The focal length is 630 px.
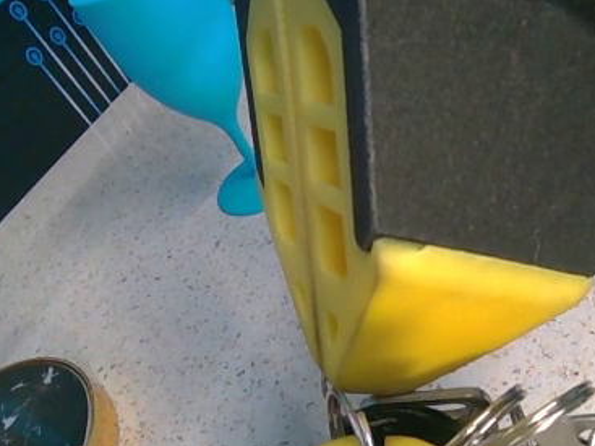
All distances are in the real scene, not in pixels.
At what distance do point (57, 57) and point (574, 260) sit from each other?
67.7 centimetres

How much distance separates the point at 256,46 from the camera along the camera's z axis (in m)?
0.102

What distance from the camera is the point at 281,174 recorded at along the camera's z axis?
10.3 centimetres

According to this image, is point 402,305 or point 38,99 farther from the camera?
point 38,99

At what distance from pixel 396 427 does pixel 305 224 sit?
0.124 ft

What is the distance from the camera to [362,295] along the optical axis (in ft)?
0.253

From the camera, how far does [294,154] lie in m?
0.092

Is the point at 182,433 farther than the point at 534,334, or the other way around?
the point at 182,433

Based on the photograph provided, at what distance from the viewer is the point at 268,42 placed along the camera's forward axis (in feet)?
0.314

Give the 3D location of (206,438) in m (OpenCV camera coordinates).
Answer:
(-0.045, 0.109, 0.322)

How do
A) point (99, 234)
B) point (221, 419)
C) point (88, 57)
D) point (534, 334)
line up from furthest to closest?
point (88, 57), point (99, 234), point (221, 419), point (534, 334)

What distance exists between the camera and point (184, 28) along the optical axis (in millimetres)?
362

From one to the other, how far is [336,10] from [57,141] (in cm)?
65.3

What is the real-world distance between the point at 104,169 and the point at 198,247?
20.0cm

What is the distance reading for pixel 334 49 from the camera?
0.232 ft

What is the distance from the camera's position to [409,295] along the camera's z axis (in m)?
0.075

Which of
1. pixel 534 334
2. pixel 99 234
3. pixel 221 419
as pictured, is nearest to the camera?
pixel 534 334

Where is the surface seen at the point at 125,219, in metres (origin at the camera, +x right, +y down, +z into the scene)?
(-0.135, -0.002, 0.522)

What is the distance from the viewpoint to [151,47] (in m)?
0.366

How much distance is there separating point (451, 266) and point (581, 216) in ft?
0.066

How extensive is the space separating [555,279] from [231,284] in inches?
13.11

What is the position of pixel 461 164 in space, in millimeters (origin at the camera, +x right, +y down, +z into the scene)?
(19, -7, 71)

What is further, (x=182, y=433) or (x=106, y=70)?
(x=106, y=70)
